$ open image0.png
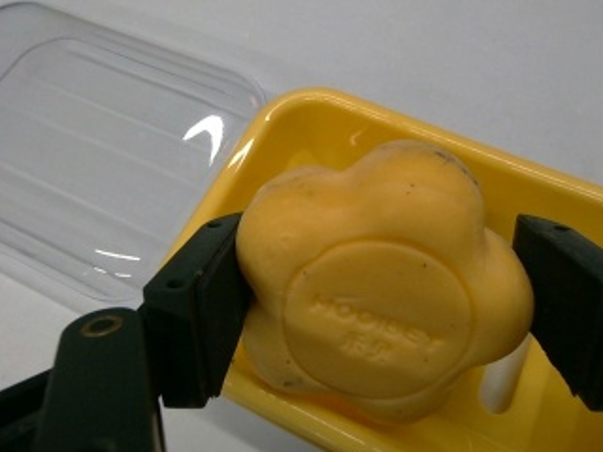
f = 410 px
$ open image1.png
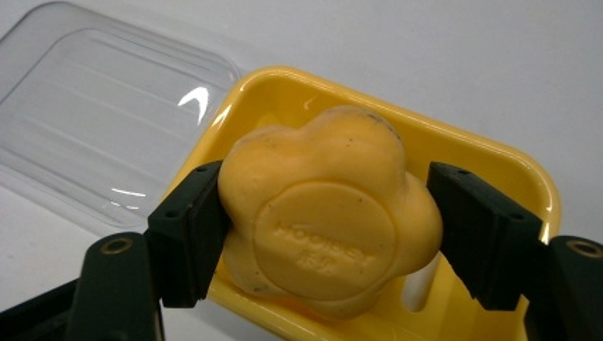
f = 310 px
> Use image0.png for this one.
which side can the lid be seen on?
Left.
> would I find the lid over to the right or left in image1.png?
Left.
